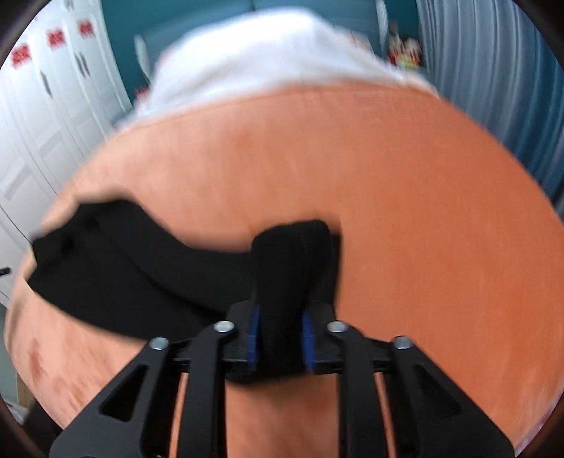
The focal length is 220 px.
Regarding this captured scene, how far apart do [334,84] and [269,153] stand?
631 millimetres

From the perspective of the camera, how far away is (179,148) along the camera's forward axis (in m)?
0.540

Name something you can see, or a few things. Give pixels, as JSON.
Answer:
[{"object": "pleated grey curtain", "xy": [494, 88]}]

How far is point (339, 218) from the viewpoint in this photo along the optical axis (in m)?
0.307

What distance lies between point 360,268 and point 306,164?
228 millimetres

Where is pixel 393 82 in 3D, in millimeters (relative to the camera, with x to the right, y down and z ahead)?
(583, -766, 824)

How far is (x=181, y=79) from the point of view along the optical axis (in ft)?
2.855

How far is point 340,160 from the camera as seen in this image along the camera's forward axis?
39.8cm

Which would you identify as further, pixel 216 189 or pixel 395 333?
pixel 216 189

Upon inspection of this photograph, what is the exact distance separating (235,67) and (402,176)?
91.5 centimetres

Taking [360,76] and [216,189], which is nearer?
[216,189]

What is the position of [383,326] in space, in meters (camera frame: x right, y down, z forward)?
(0.112, 0.104, 0.204)

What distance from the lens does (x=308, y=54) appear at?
2.531 feet

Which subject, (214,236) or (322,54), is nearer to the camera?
(214,236)

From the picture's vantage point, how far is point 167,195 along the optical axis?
0.401 m

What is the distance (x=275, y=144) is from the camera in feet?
1.527

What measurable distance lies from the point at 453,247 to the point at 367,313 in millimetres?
175

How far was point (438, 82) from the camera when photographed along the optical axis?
1202 mm
